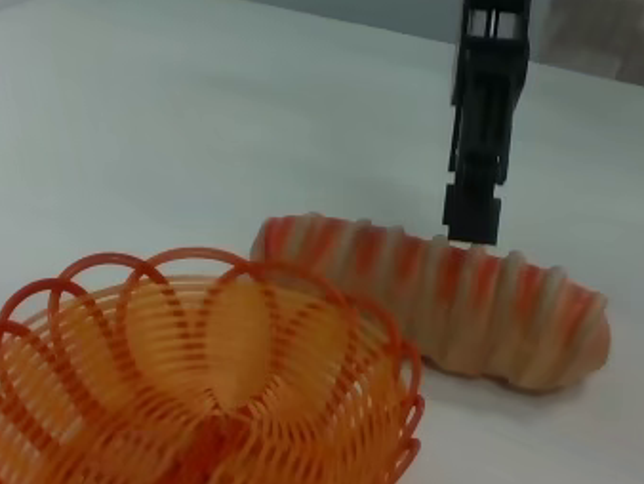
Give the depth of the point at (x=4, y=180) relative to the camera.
Depth: 52.5 centimetres.
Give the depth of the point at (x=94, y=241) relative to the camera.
Depth: 48.5 centimetres.
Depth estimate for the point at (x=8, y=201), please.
I'd say 50.8 centimetres.
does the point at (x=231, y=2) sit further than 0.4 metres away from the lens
Yep.
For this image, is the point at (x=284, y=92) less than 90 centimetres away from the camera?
Yep.
